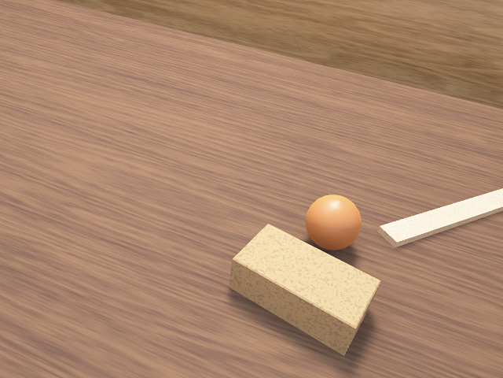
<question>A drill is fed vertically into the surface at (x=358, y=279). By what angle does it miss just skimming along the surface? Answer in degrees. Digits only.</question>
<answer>90</answer>
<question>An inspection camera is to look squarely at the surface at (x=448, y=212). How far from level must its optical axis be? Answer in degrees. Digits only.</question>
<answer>90</answer>
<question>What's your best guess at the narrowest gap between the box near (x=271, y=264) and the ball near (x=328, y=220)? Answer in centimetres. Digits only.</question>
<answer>1.9</answer>
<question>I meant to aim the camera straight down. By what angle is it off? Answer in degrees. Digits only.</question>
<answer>54</answer>
